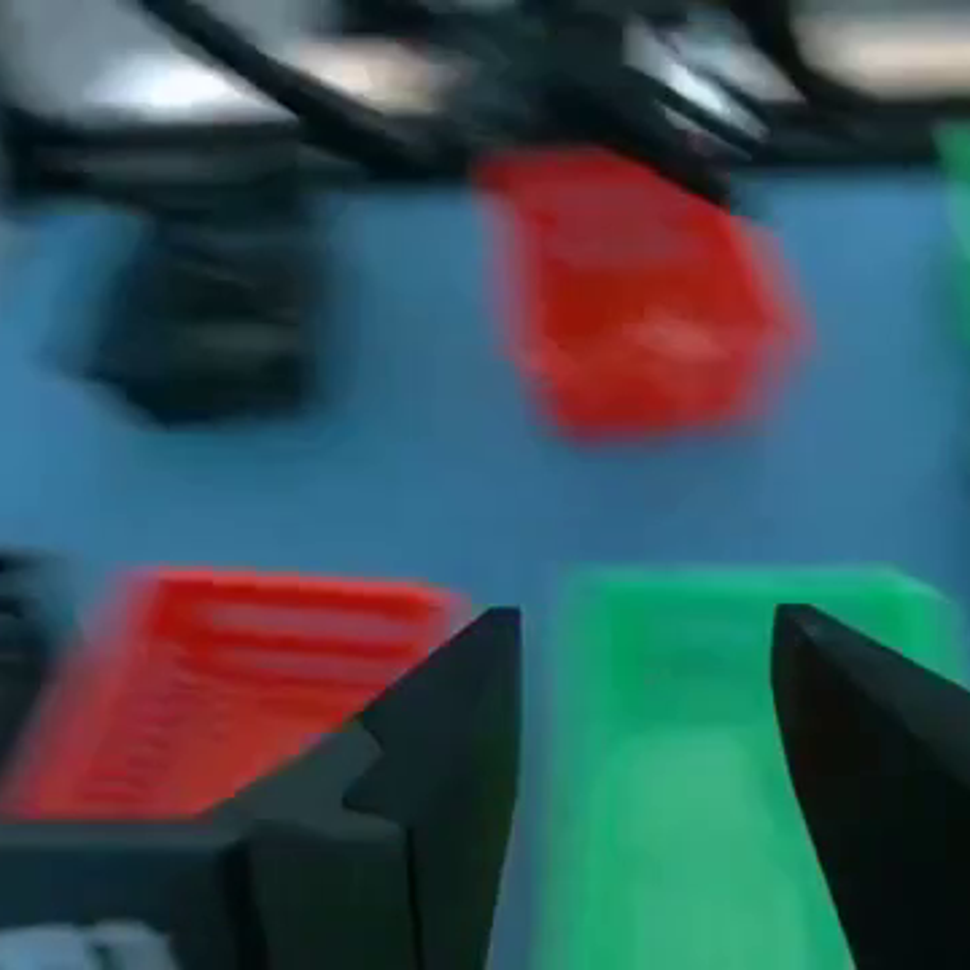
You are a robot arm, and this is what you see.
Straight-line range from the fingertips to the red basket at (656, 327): thirty-five centimetres.
